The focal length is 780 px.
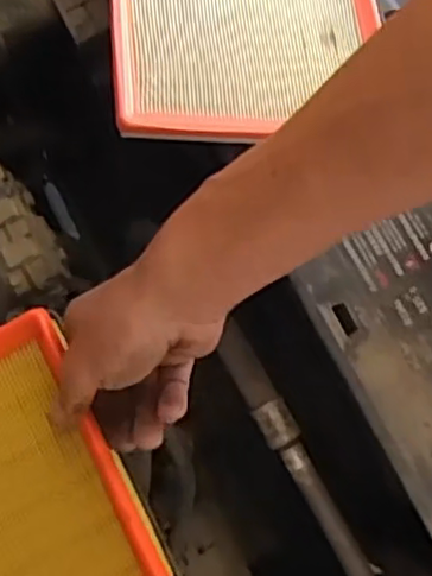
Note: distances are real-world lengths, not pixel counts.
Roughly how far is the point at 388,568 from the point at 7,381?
1.308 ft

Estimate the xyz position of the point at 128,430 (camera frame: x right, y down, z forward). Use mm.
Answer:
(-51, 81, 473)

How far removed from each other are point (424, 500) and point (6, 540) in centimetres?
26.4

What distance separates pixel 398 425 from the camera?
54.5 centimetres

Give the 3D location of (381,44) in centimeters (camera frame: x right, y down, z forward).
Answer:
(7.8, -11.4, 35.2)

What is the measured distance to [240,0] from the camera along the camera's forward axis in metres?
0.55

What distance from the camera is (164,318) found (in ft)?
1.39

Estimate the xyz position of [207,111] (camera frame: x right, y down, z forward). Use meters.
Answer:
(-0.006, -0.121, 0.519)

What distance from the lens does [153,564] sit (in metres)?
0.49

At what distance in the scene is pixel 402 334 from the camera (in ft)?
1.83

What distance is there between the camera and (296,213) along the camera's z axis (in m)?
0.38

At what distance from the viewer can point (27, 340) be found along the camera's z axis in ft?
1.68

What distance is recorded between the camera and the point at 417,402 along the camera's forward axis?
0.55 m

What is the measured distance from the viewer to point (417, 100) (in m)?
0.34
